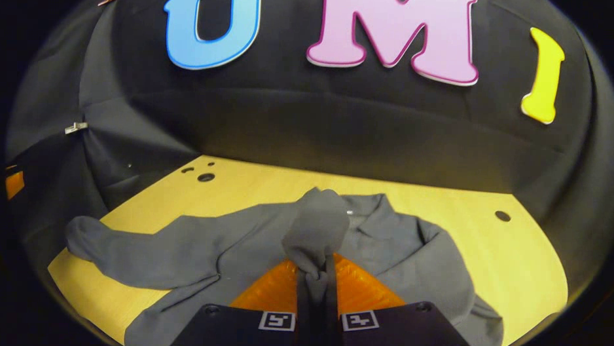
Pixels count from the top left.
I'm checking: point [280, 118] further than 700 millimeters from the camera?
No
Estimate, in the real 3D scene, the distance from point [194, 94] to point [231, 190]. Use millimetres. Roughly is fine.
approx 329 millimeters
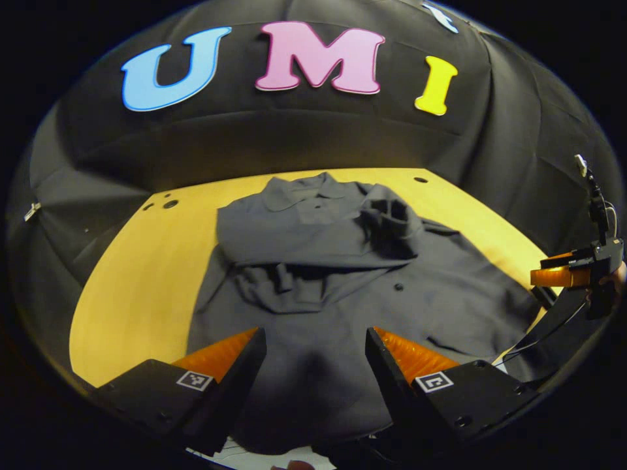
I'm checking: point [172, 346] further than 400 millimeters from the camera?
No
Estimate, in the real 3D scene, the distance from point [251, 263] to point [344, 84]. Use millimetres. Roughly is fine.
approx 597 millimeters
